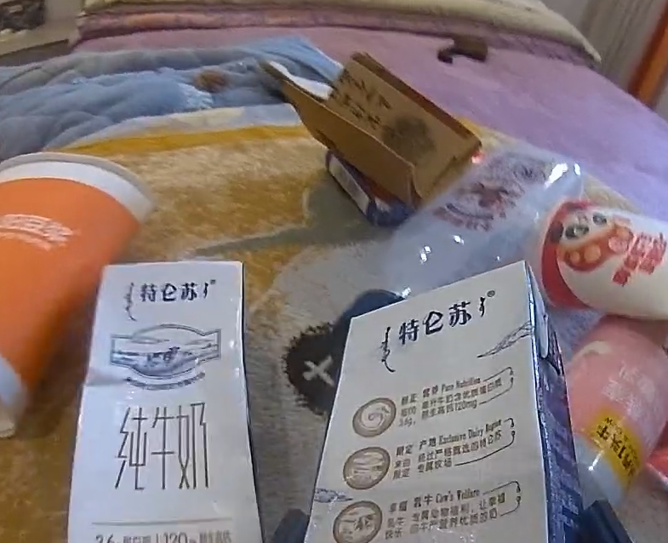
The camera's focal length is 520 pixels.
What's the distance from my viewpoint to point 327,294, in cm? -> 23.4 cm
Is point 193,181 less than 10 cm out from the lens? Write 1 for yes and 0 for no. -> 0
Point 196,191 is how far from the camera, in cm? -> 27.5 cm
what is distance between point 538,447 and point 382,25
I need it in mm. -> 1558 mm
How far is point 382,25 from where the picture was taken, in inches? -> 56.8 in
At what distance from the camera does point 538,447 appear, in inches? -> 3.5 in
